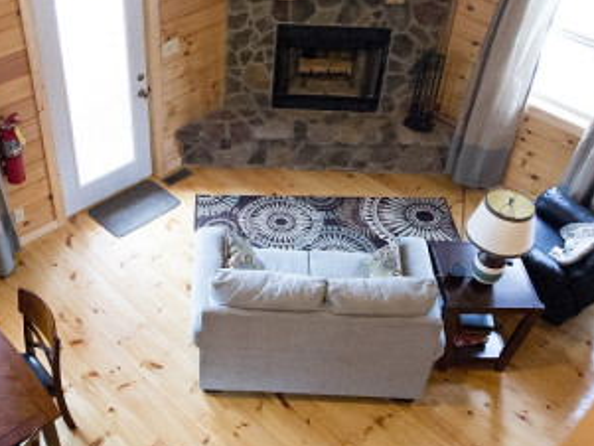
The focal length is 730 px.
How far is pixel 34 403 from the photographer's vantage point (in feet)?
10.6

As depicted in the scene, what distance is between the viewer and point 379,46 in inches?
237

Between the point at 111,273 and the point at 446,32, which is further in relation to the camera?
the point at 446,32

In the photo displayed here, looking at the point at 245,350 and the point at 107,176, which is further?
the point at 107,176

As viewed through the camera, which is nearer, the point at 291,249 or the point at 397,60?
the point at 291,249

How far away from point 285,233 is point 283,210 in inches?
11.2

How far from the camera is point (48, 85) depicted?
4750mm

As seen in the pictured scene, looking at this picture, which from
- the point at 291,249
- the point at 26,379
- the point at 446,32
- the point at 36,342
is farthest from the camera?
the point at 446,32

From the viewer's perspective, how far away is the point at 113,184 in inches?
223

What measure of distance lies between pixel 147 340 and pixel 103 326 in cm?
32

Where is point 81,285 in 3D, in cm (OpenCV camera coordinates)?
(-151, 43, 497)

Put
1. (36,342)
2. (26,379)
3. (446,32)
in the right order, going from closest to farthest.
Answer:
1. (26,379)
2. (36,342)
3. (446,32)

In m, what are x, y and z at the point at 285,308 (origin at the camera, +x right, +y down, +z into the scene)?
(-0.07, 0.45, 3.79)

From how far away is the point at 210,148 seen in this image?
5.99m

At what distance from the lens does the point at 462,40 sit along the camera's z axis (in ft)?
19.7

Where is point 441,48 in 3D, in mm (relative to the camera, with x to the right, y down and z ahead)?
(1155, -1433, 6140)

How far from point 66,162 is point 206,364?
2.02 meters

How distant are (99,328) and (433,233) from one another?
2.59 meters

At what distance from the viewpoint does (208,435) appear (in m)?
4.13

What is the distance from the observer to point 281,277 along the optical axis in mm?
3799

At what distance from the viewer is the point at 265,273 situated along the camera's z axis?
382 centimetres

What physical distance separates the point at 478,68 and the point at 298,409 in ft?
9.82

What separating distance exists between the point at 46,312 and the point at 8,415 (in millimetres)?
584
